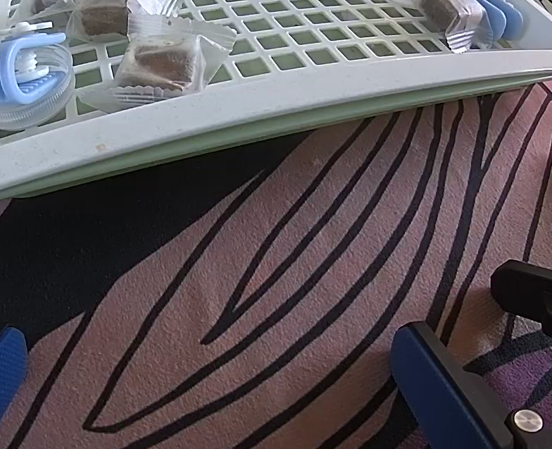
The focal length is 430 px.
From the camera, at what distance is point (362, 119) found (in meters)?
0.172

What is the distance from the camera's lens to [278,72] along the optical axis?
16.2cm

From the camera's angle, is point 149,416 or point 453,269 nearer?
point 149,416

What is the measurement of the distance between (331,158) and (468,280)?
0.216 feet

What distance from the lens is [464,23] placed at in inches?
7.47

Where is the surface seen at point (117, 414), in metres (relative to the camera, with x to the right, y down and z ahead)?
(-0.039, 0.050, 0.099)

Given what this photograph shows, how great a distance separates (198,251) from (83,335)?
0.043 meters

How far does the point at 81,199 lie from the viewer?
13.3 centimetres

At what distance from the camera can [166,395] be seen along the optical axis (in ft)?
0.343

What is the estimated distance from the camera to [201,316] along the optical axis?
11.8 cm

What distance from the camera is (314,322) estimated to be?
12.2 cm

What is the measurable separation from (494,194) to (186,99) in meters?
0.125

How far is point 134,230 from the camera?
0.130 metres

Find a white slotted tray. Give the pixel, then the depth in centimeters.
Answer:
(77, 160), 9.7 centimeters

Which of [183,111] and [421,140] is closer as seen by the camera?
[183,111]

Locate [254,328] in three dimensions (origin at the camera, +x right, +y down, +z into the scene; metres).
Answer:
(-0.006, 0.029, 0.119)

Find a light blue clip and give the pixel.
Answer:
(17,75)

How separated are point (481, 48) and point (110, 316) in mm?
219

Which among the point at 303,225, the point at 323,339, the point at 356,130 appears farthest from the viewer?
the point at 356,130
